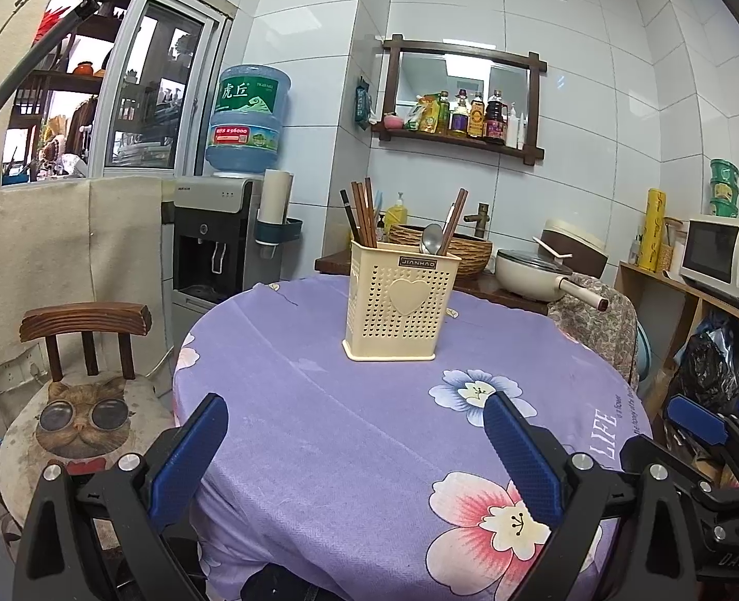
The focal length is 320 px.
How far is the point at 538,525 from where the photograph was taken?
18.1 centimetres

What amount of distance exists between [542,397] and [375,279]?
0.914 feet

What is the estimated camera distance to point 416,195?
1.38 metres

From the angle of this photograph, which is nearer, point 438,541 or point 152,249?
point 438,541

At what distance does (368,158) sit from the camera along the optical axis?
1372 millimetres

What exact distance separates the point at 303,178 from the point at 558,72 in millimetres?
1314

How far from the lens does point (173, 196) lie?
90.6cm

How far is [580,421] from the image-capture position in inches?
12.40

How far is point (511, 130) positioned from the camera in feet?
3.64

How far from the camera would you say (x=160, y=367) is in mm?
1018

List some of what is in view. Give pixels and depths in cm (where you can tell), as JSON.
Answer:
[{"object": "cream perforated utensil holder", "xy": [396, 305], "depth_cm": 41.5}, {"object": "cat cushion", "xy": [80, 419]}, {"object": "metal spoon", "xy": [432, 239], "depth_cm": 46.4}, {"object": "microwave", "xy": [722, 259]}, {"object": "water dispenser", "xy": [215, 248]}]

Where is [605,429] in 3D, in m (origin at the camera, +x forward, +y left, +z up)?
(0.297, -0.302, -0.162)

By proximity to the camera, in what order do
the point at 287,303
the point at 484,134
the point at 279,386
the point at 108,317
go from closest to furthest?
the point at 279,386
the point at 108,317
the point at 287,303
the point at 484,134

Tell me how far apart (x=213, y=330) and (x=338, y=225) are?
85.6cm

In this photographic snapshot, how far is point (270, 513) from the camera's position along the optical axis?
0.593 feet

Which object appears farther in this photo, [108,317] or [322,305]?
[322,305]

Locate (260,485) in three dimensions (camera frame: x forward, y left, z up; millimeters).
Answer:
(204, 82, -142)

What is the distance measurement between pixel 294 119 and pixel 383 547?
123.5cm
